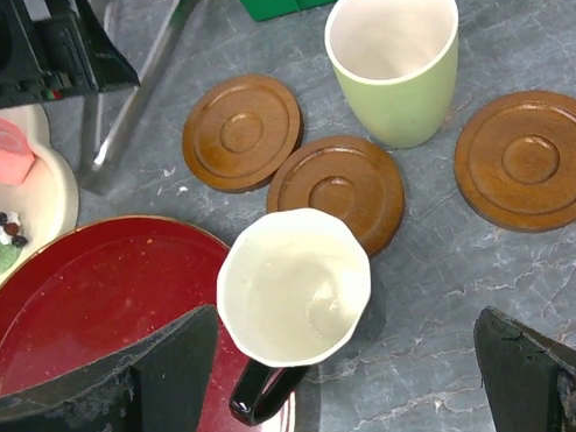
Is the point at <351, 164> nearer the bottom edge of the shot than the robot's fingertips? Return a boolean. False.
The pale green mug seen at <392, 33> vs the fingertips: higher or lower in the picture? In the picture, the pale green mug seen at <392, 33> appears higher than the fingertips.
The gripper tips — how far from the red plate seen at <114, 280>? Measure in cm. About 31.2 cm from the red plate seen at <114, 280>.
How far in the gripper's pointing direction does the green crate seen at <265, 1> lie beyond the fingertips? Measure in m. That'd be 0.357 m.
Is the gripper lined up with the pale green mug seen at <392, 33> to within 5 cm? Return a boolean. True
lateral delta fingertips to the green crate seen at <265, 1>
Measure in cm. It comes to 6.9 cm to the left.
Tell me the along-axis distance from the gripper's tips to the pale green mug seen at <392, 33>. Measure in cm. Roughly 25.0 cm ahead of the tips.
